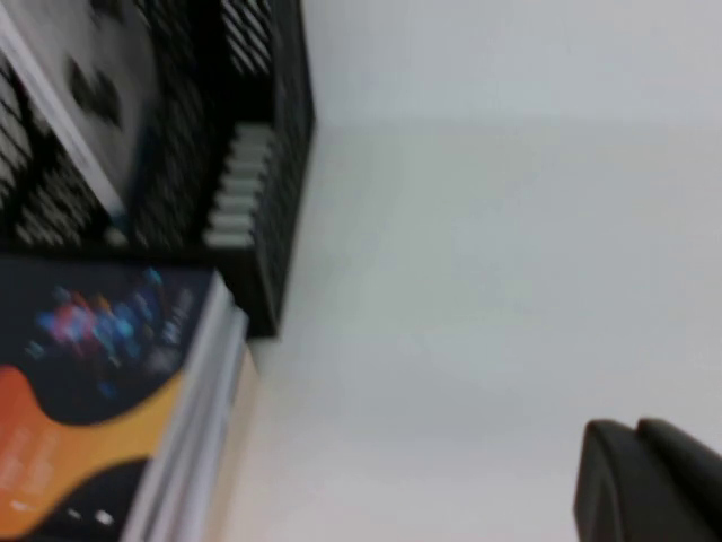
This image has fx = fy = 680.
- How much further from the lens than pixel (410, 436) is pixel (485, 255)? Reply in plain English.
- Estimated 9.4 cm.
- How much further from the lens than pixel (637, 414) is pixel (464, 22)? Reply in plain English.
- Estimated 12.8 cm.
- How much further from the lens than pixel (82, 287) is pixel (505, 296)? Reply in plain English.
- Estimated 9.9 cm.
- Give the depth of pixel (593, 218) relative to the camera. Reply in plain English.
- Looks like 54.7 cm.
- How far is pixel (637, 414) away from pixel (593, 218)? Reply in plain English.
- I'd say 17.5 cm.
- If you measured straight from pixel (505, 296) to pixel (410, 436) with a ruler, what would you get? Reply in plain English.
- About 13.4 cm.
